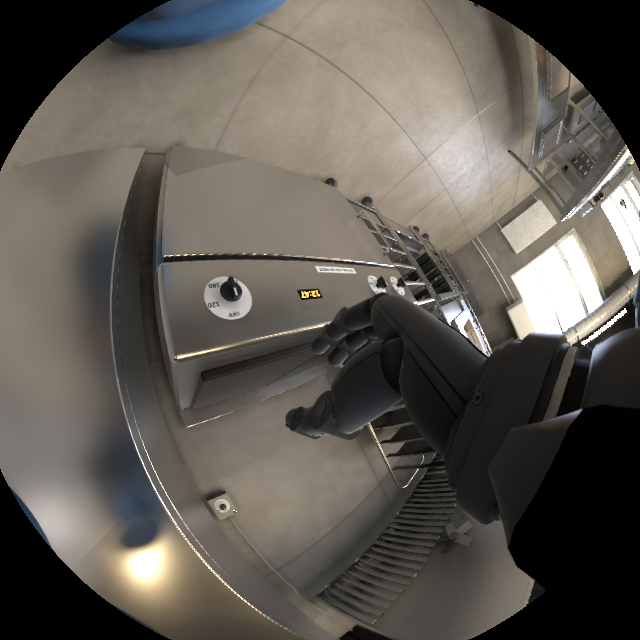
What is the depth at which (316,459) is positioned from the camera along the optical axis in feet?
3.23

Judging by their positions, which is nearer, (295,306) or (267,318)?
(267,318)

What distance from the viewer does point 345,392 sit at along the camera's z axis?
9.0cm

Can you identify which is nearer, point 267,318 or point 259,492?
point 267,318

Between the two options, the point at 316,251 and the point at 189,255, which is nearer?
the point at 189,255

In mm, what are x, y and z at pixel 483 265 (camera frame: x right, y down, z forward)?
(3218, -1072, 3228)

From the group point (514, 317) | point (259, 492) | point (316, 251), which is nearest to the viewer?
point (316, 251)

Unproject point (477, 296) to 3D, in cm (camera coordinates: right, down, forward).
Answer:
(298.5, -44.5, 324.9)

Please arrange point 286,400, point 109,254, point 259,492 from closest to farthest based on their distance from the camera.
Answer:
1. point 109,254
2. point 259,492
3. point 286,400

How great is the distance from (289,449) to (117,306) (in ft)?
3.25

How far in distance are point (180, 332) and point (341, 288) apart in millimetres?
365

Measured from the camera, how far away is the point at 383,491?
42.59 inches

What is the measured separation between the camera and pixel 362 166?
3.315 ft

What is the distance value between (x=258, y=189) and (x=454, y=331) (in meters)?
0.63

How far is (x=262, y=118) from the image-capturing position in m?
0.55

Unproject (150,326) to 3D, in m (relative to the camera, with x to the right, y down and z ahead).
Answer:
(-0.821, 0.031, 0.802)

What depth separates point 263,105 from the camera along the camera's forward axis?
1.631 feet

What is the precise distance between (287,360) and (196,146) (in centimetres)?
88.1

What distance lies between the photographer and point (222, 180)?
448 millimetres

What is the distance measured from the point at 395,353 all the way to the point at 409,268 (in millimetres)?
1182

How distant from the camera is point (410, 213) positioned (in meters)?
1.70

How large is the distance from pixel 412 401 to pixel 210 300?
0.998 feet

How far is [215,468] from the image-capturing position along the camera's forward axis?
2.267ft
